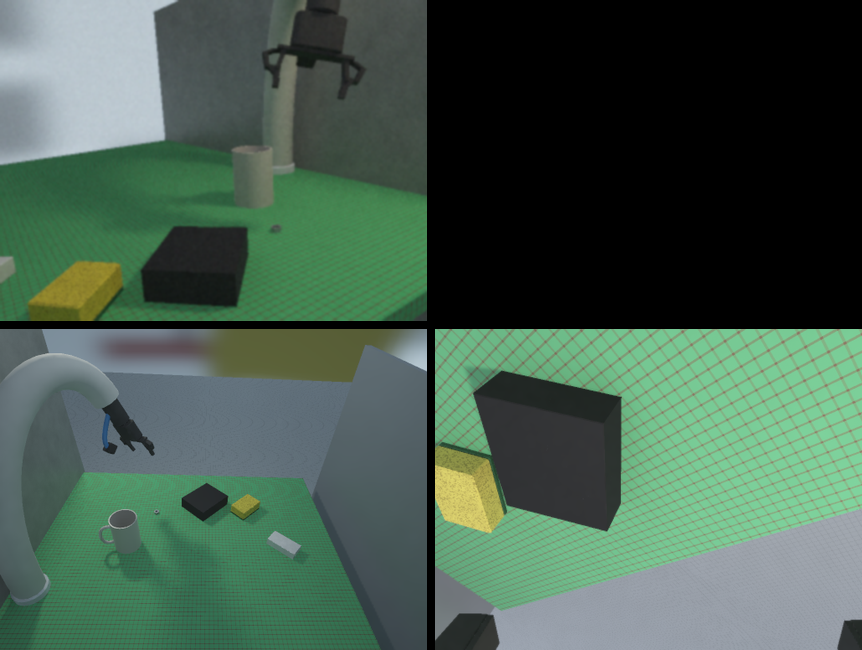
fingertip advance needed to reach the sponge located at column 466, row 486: 29.3 cm
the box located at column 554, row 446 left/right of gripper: left
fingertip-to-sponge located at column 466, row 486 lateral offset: left by 22.2 cm
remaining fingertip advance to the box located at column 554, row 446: 23.5 cm
